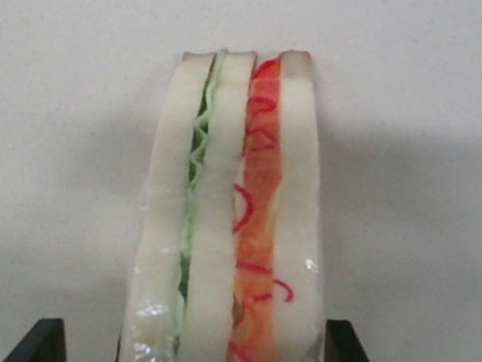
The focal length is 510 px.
Query: To aim at the sandwich at (257, 282), where should the TCP go, across and up or down? Tell me briefly.
Result: Approximately 1.7 cm right and 2.9 cm up.
